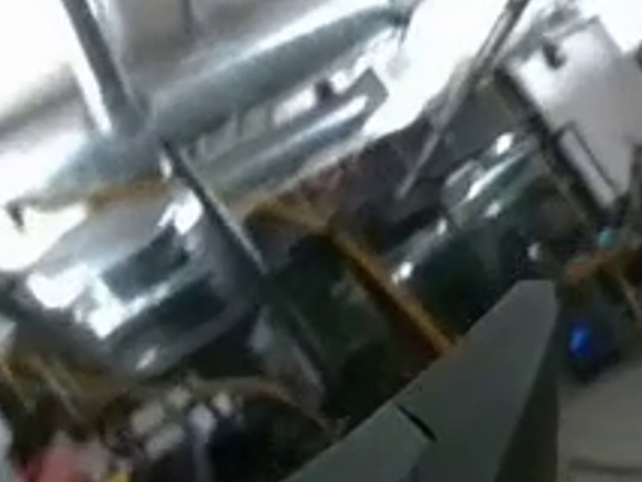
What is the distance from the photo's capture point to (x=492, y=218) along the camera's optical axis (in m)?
5.318

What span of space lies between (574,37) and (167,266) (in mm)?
2470

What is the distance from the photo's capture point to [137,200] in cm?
539.0

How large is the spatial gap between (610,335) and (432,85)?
168.5 centimetres

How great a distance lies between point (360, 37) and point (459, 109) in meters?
0.663

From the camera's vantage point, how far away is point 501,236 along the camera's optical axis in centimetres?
531.1

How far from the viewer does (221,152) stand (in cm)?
567.6

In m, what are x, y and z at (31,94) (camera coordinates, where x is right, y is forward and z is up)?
(-1.131, 4.291, 0.605)

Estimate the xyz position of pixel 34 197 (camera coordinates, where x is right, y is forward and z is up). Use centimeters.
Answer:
(-127.9, 496.7, 22.1)

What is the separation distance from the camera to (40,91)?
169.47 inches

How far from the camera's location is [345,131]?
552.7 cm

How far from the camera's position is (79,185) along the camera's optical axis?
507.2 centimetres

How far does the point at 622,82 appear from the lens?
5.043 m

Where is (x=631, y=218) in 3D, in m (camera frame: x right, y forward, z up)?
(1.657, 5.077, 0.110)

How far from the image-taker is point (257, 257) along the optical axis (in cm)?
150.9
